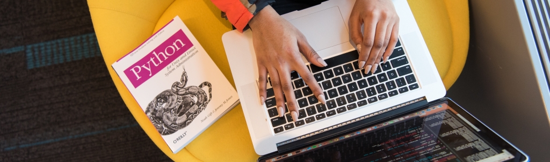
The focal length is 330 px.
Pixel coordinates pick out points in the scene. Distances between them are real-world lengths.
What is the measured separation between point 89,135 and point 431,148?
131 centimetres

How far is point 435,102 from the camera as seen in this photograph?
0.72 metres

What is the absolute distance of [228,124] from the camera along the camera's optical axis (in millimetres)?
811

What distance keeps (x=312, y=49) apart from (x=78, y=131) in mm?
1153

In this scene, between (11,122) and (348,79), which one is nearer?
(348,79)

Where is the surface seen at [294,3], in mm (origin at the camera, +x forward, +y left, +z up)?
(861, -50, 205)

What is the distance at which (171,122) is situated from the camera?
78cm

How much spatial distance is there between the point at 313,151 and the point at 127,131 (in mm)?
973

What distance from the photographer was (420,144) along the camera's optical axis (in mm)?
630

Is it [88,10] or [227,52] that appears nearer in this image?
[227,52]

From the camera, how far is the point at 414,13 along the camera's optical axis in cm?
83

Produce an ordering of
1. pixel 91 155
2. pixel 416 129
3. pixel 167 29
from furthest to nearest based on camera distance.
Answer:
1. pixel 91 155
2. pixel 167 29
3. pixel 416 129

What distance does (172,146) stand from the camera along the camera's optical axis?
2.56ft

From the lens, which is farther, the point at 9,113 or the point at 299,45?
the point at 9,113

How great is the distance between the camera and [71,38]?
1.41 m

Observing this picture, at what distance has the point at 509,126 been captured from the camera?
758 mm

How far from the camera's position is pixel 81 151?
1.37 meters

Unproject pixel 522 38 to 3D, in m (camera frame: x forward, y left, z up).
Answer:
(0.65, -0.49, 0.08)

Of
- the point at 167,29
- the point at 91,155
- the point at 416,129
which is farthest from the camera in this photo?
the point at 91,155

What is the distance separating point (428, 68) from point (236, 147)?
0.49 meters

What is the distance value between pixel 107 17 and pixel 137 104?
0.75ft

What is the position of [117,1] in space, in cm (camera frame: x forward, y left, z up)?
(81, 39, 20)

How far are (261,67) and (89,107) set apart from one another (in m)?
0.99
